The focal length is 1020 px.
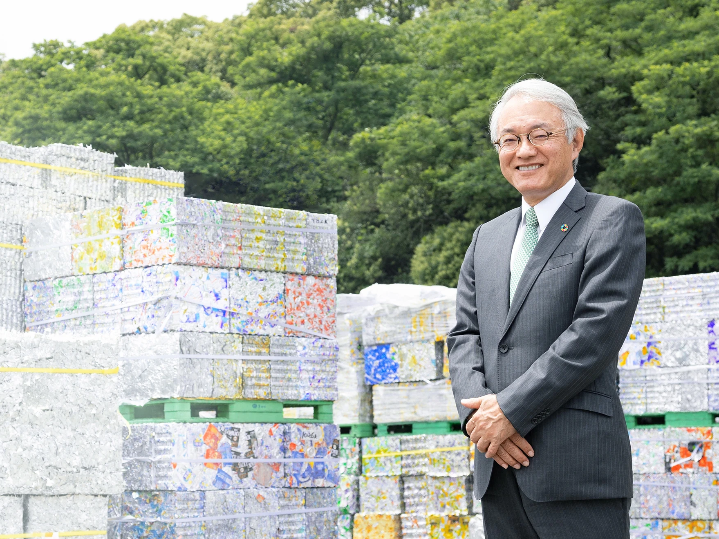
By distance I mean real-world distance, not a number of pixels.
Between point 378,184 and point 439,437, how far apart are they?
21.0 m

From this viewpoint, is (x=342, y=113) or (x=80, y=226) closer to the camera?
(x=80, y=226)

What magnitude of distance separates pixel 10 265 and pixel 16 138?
26.2 metres

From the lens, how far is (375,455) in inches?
328

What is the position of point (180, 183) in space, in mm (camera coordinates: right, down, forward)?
(-1374, -657, 7816)

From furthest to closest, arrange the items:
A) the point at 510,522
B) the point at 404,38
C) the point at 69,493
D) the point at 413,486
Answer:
the point at 404,38 → the point at 413,486 → the point at 69,493 → the point at 510,522

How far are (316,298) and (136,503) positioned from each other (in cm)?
167

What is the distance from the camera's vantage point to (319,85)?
3431 cm

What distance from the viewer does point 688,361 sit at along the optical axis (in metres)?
7.48

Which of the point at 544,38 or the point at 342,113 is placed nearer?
the point at 544,38

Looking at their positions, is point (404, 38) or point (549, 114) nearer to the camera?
point (549, 114)

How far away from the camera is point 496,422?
2.83 m

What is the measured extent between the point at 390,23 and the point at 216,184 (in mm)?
10823

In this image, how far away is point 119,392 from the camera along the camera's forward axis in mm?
5253

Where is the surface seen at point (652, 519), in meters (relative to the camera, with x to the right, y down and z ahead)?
(2.17, 1.85, 7.56)

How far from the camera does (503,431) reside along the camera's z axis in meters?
2.82

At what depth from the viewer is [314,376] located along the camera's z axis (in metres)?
6.41

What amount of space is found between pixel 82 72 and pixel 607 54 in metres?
16.4

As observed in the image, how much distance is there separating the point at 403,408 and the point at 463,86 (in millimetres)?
19622

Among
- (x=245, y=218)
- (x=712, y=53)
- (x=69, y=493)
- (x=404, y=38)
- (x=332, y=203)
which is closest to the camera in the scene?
(x=69, y=493)

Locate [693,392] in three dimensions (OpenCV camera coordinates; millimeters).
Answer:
(2450, 903, 7489)

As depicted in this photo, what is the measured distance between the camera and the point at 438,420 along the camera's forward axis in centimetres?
809

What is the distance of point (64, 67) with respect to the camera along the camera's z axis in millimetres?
32777
